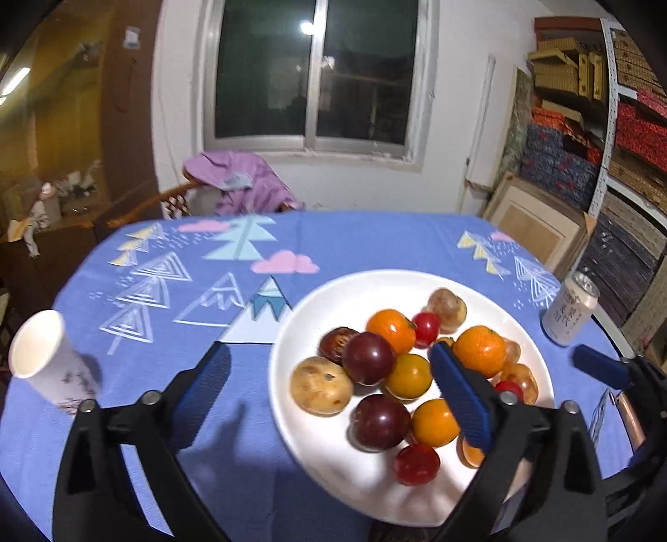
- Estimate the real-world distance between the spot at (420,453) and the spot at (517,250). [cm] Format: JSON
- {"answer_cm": 48.5}
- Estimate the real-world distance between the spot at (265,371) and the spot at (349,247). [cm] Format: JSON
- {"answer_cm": 23.2}
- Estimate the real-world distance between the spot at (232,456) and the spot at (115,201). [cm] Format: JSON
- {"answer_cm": 105.2}
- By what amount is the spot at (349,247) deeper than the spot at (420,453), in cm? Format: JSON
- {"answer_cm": 25.9}
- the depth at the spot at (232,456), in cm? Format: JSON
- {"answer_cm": 14.0}
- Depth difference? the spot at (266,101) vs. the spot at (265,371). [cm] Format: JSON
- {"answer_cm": 85.1}
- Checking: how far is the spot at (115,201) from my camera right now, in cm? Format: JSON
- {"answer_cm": 71.5}
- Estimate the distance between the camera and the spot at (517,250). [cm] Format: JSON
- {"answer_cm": 43.0}
